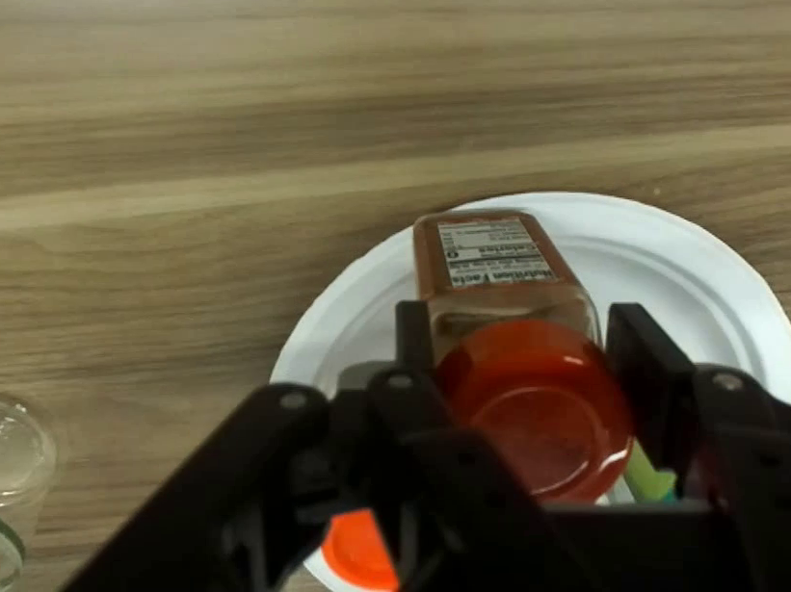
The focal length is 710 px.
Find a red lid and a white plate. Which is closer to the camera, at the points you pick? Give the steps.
Red lid: at (525, 381), depth ≈ 15.0 cm
White plate: at (645, 258), depth ≈ 26.1 cm
Depths: 15.0 < 26.1
Answer: red lid
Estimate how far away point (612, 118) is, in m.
0.253
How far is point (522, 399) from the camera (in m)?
0.151
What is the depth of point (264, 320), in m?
0.277
